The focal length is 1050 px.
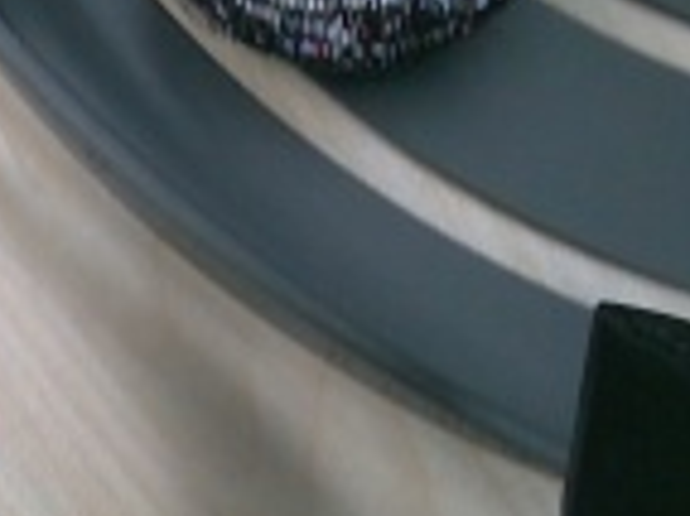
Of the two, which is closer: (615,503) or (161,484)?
(615,503)

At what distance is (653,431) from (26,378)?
10.1 centimetres

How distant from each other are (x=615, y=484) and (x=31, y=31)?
0.368 feet

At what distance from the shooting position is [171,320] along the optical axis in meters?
0.17

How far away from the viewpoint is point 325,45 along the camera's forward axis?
147 millimetres

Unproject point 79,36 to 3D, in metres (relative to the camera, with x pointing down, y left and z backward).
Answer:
(-0.036, 0.042, -0.165)

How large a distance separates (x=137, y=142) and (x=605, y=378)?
0.09m

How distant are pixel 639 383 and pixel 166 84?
0.10 m

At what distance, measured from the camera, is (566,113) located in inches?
7.00

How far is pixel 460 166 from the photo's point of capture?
0.571ft

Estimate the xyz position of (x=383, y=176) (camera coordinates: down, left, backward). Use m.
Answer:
(-0.013, -0.005, -0.173)

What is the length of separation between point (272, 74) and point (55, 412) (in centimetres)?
6.4

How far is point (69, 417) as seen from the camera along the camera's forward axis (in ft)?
0.53

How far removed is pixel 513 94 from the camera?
17.7 centimetres

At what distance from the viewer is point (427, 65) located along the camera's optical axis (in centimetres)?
17.4

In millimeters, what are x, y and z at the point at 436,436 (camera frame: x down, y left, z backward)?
(28, -13, -171)

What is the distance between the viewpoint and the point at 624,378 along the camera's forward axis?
9.6 cm

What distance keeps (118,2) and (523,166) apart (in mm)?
69

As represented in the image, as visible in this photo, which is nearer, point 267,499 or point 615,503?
point 615,503

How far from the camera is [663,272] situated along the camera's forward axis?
17.8 cm
